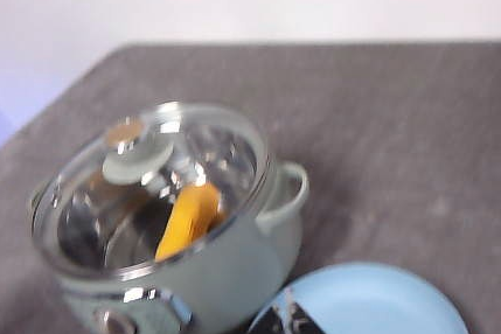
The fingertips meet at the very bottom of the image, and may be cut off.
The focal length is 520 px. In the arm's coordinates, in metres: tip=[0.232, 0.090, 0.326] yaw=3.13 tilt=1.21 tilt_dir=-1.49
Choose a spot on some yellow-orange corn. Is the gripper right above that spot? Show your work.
Yellow-orange corn: pixel (189, 222)
Going straight down, the gripper lands: below the image
Error right in the image ≈ -0.150 m
Error up in the image ≈ 0.303 m
Image right, in the arm's axes = (cos(yaw), sin(yaw)) = (cos(3.13), sin(3.13)) = (-1.000, 0.012)
Image up, in the arm's axes = (-sin(yaw), cos(yaw)) = (-0.012, -1.000)
Move = error right · image right + error up · image up = -0.150 · (-1.000, 0.012) + 0.303 · (-0.012, -1.000) = (0.146, -0.305) m
Goal = tip + move = (0.232, 0.090) + (0.146, -0.305) = (0.378, -0.215) m
Distance to move = √(0.146² + (-0.305)²) = 0.338 m
Lined up (within 0.02 m)? 0.338 ≥ 0.02, so no
